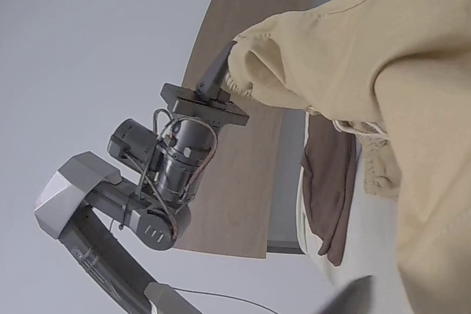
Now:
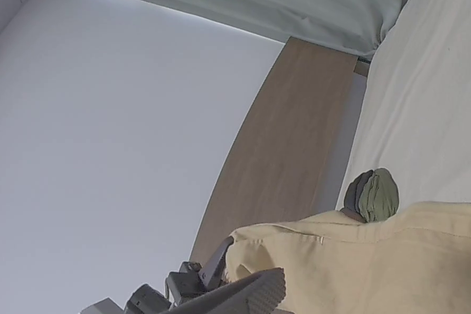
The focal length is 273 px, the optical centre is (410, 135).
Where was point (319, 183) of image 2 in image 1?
hidden
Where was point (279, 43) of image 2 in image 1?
out of view
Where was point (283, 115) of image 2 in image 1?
out of view
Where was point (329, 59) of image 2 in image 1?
out of view
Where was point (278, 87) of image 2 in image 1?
out of view
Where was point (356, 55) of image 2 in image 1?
out of view
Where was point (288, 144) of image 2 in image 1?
[260, 18]
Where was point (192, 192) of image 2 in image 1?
[165, 80]
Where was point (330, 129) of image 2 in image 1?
[303, 1]
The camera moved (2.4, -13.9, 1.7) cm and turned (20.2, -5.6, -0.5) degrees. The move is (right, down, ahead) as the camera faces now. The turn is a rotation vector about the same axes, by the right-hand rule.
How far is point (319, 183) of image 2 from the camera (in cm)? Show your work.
Same point in image 1: hidden, so can't triangulate
Estimated depth ≈ 106.2 cm
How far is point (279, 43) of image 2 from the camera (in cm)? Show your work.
Same point in image 1: out of view, so can't triangulate
Estimated depth ≈ 138.4 cm
